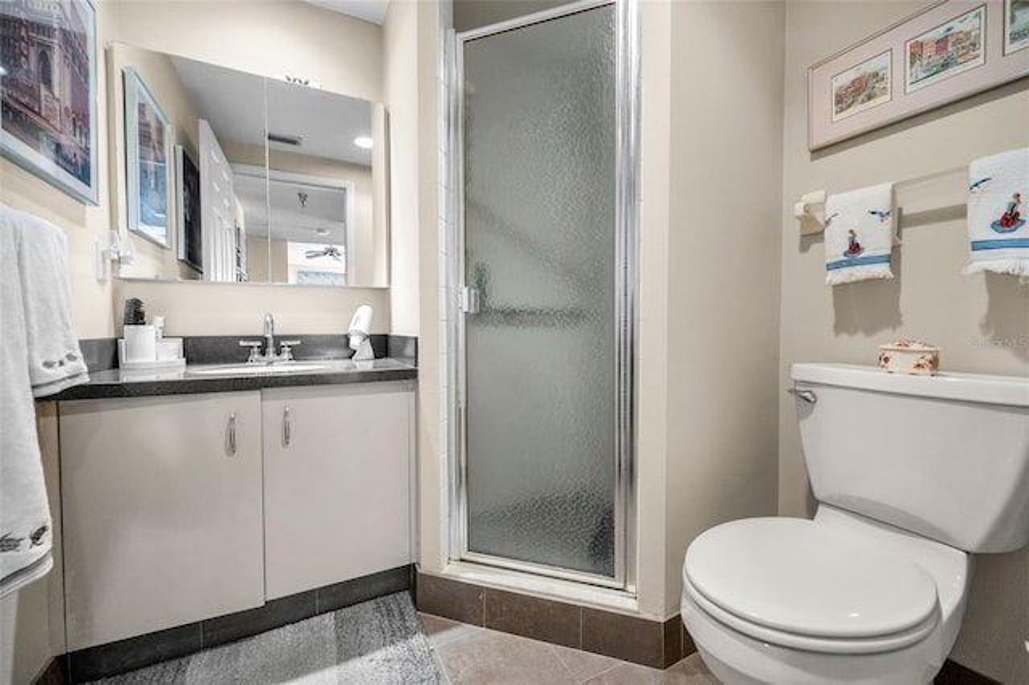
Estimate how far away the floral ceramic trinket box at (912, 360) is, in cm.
112.8
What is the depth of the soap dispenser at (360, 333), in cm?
193.9
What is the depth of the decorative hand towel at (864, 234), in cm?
130.1
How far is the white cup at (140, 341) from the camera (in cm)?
153.9
